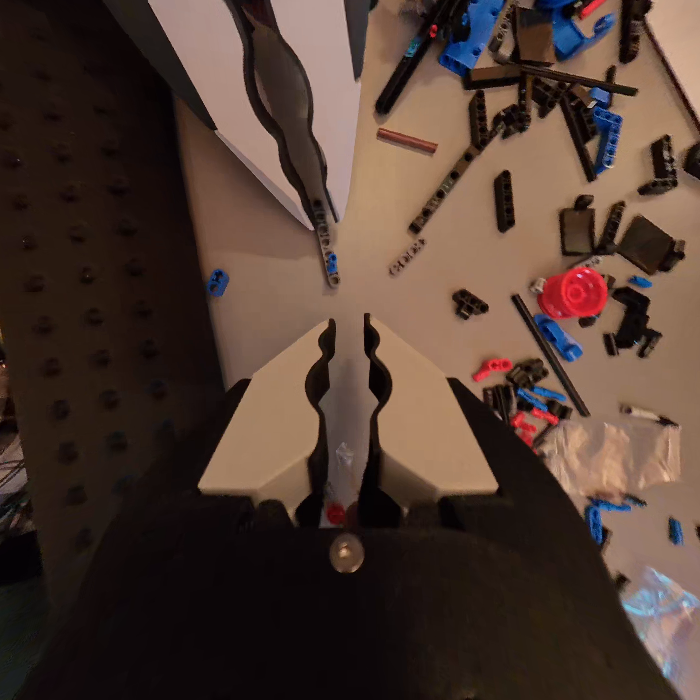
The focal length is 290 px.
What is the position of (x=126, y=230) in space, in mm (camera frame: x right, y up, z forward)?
(-117, 62, 154)

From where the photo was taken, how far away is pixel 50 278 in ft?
0.487

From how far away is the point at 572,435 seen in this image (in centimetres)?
19.1

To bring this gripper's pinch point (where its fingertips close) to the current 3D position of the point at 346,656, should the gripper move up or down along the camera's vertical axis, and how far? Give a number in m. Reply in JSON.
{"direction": "down", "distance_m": 0.056}

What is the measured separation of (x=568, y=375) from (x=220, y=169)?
0.262 m

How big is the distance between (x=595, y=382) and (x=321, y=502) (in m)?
0.199

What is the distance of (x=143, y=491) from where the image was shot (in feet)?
0.203

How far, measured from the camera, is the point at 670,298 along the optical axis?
0.210 m

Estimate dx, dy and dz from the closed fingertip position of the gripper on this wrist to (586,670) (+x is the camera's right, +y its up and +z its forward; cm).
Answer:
(3.0, -5.7, -11.4)

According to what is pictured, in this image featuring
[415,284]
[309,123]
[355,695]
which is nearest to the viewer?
[355,695]

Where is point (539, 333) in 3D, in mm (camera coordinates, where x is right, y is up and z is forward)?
(125, 11, 194)

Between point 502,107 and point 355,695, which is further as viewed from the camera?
point 502,107

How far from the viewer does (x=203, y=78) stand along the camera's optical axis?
11.4 centimetres

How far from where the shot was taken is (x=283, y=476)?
2.57 inches

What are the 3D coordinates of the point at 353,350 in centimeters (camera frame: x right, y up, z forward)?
(0.2, 0.0, 18.5)

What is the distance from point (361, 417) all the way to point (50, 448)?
16.0 cm

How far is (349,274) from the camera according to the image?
18.7cm

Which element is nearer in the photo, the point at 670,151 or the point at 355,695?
the point at 355,695

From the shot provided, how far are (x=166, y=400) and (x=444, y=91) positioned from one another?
261mm

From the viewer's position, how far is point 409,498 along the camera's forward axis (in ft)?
0.229

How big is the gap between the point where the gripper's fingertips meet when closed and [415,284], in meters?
0.064

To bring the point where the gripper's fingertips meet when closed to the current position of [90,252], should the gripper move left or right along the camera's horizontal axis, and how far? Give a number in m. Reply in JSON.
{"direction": "left", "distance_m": 0.134}

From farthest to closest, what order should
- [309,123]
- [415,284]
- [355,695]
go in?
1. [415,284]
2. [309,123]
3. [355,695]

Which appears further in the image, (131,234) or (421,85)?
(421,85)

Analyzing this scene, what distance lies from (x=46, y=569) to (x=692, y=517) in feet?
1.281

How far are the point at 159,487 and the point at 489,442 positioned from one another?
7.7cm

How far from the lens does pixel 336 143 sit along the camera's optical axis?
136 millimetres
